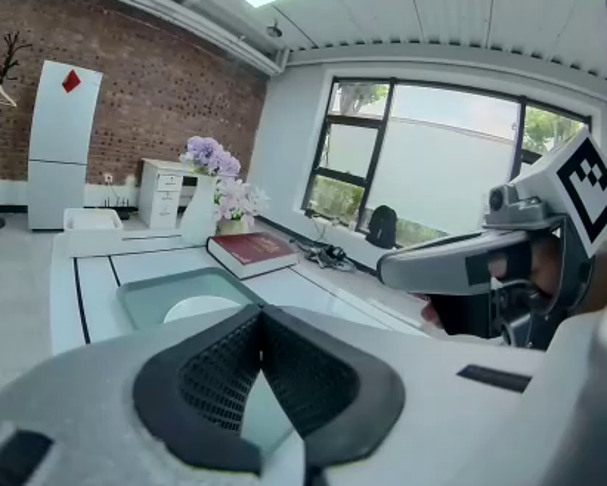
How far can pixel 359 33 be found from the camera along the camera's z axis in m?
2.08

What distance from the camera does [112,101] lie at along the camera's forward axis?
5.087 feet

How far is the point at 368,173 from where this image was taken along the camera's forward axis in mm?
2976

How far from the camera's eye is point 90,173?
170.1cm

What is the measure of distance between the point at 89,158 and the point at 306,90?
315.0cm

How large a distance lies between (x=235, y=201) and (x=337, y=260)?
231.9cm

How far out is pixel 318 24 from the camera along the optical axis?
2006 millimetres

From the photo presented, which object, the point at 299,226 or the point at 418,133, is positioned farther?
the point at 299,226

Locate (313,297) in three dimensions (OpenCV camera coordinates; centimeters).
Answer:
(2.6, 13.1, 54.6)

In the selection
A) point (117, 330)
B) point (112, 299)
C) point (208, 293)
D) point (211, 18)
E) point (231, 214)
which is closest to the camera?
point (117, 330)

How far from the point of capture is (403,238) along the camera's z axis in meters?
2.92

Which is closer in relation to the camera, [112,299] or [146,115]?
[112,299]

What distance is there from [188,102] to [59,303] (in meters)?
3.05

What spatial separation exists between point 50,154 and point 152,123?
52.51 inches

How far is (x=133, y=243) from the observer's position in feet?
1.55

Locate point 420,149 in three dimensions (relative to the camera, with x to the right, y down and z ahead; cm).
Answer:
(153.5, -112.0, 262.6)

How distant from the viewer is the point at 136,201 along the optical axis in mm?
2289

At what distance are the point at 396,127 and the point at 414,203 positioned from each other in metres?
1.02

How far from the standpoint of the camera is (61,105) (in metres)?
0.89

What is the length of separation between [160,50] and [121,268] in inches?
115.93

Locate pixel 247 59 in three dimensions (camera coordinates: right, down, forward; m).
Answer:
(-0.739, -2.705, 2.545)

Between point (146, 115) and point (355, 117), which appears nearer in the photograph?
point (146, 115)

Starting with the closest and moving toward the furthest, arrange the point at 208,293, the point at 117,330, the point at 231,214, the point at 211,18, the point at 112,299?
the point at 117,330, the point at 112,299, the point at 208,293, the point at 231,214, the point at 211,18
